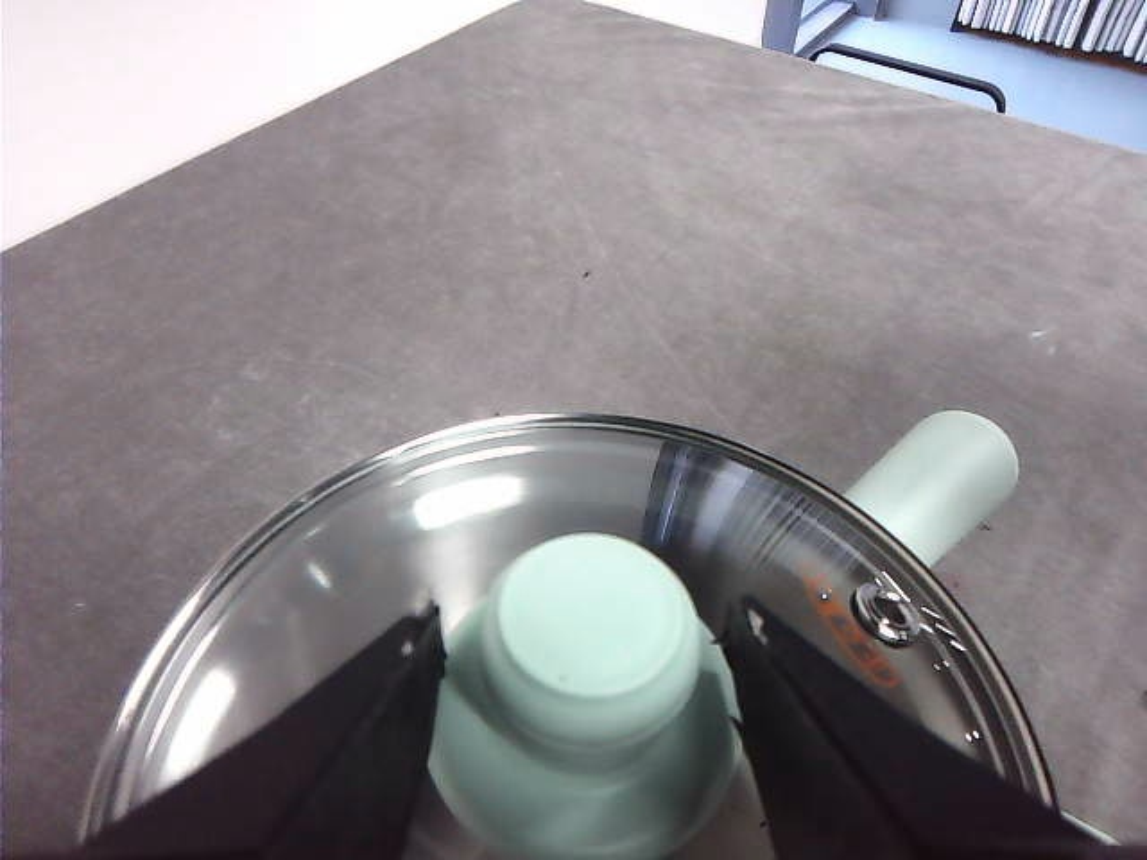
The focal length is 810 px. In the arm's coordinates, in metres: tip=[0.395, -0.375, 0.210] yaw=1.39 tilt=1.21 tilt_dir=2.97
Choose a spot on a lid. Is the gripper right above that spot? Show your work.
Lid: pixel (420, 524)
Where the gripper would land: (593, 626)
Gap right in the image ≈ -0.038 m
Gap up in the image ≈ 0.046 m
Image right, in the arm's axes = (cos(yaw), sin(yaw)) = (cos(1.39), sin(1.39)) = (0.180, 0.984)
Image up, in the arm's axes = (-sin(yaw), cos(yaw)) = (-0.984, 0.180)
Move = gap right × image right + gap up × image up = -0.038 × (0.180, 0.984) + 0.046 × (-0.984, 0.180) = (-0.052, -0.029) m
Goal = tip + move = (0.395, -0.375) + (-0.052, -0.029) = (0.343, -0.404) m
Length of the move = √((-0.052)² + (-0.029)²) = 0.060 m
Lined up (within 0.02 m)? 0.060 ≥ 0.02, so no
